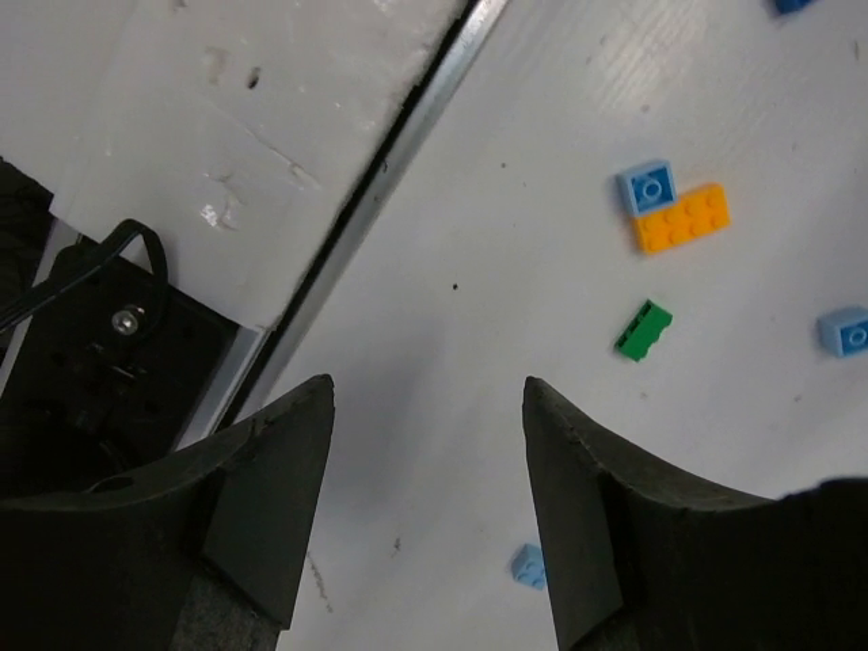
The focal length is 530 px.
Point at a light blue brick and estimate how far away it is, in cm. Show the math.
Pixel: (646, 186)
Edge pixels: (623, 196), (673, 180)
Size in the image = sqrt((673 - 623)**2 + (196 - 180)**2) = 52 px
Actual size ~ 1.8 cm
Distance from the camera = focal length * actual size / size in the image = 530 * 1.8 / 52 = 18.3 cm
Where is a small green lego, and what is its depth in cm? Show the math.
Pixel: (653, 319)
Edge pixels: (625, 356), (661, 308)
Size in the image = sqrt((661 - 625)**2 + (356 - 308)**2) = 60 px
Actual size ~ 2.4 cm
Distance from the camera = focal length * actual size / size in the image = 530 * 2.4 / 60 = 21.2 cm
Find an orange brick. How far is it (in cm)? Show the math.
Pixel: (700, 213)
Edge pixels: (637, 239), (726, 202)
Size in the image = sqrt((726 - 637)**2 + (239 - 202)**2) = 96 px
Actual size ~ 3.5 cm
Distance from the camera = focal length * actual size / size in the image = 530 * 3.5 / 96 = 19.3 cm
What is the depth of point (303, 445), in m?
0.119
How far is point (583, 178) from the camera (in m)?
0.199
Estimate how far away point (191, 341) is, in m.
0.214
